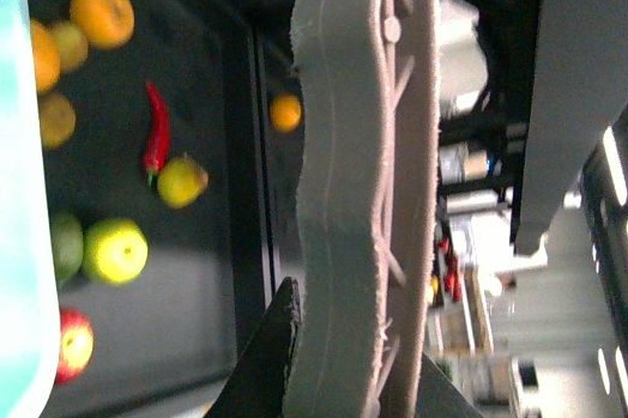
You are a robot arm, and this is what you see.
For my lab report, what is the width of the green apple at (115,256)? The green apple at (115,256): about 7.6 centimeters.
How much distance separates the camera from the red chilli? The red chilli sits about 72.6 centimeters away.
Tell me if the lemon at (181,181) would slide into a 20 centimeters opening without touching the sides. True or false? True.
